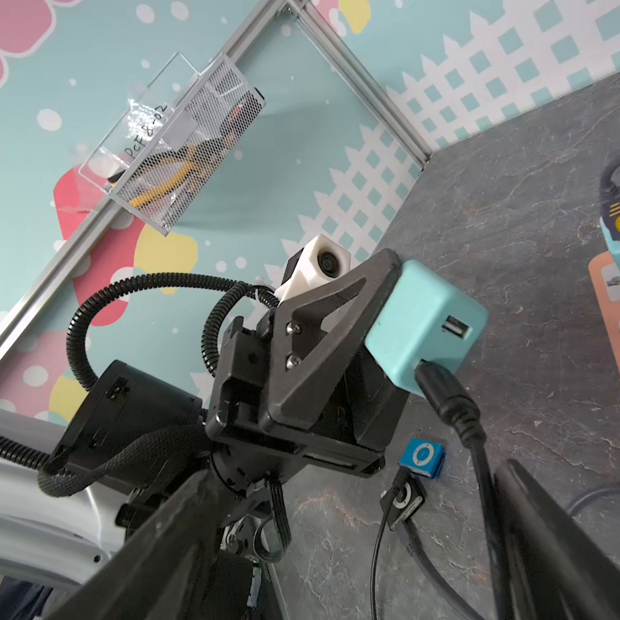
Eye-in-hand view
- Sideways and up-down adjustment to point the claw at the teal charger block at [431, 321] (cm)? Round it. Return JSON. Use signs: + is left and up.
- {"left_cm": -3, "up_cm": 3}
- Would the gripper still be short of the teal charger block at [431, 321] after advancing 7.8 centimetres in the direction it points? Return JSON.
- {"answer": false}
